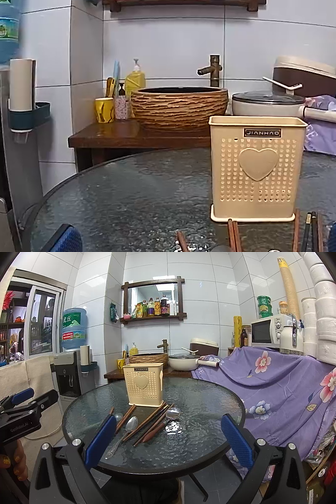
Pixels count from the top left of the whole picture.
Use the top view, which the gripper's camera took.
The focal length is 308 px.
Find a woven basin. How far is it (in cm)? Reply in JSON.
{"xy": [179, 106], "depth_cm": 105.0}
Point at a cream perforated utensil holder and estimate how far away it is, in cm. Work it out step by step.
Pixel: (257, 169)
Endpoints: (212, 168), (300, 169)
Span in pixels = √((300 - 212)² + (169 - 168)²) = 88 px
Real span ≈ 13.2 cm
Depth = focal length · real span / span in pixels = 308 · 13.2 / 88 = 46.2 cm
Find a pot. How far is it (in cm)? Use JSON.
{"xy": [268, 102], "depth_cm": 106.3}
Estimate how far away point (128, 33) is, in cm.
140.1
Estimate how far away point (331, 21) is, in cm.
141.5
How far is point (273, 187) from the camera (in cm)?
45.0
